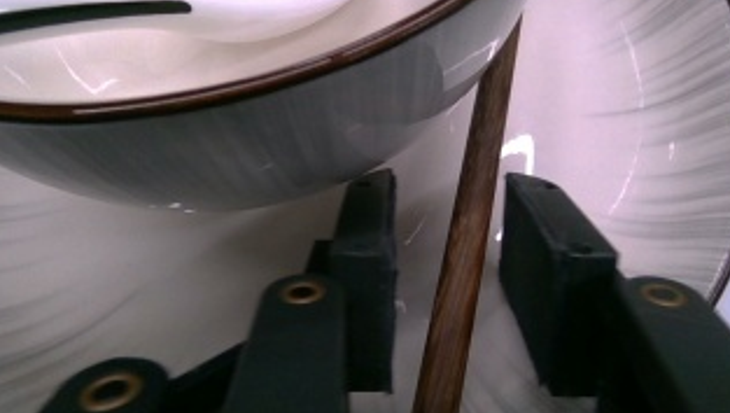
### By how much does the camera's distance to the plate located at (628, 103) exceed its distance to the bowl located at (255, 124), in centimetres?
6.7 cm.

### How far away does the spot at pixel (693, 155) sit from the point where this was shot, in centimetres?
10.3 cm.

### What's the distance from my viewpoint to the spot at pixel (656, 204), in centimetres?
10.3 cm.

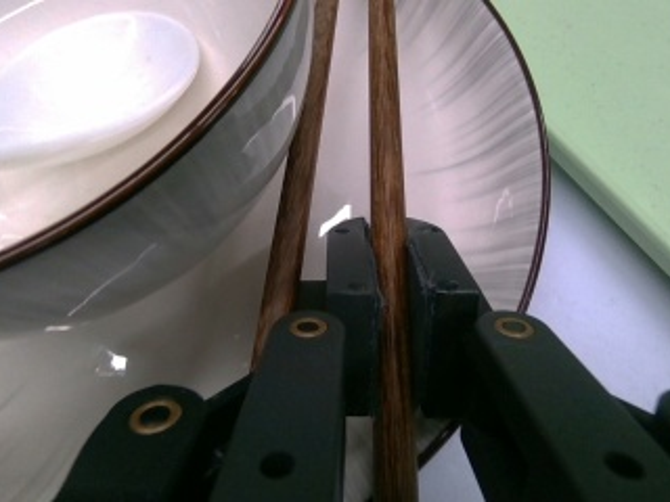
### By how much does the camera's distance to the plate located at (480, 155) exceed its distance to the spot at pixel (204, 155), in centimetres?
6.0 cm.

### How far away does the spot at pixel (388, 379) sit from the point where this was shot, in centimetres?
8.2 cm.

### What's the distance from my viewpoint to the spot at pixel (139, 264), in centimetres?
6.8 cm.

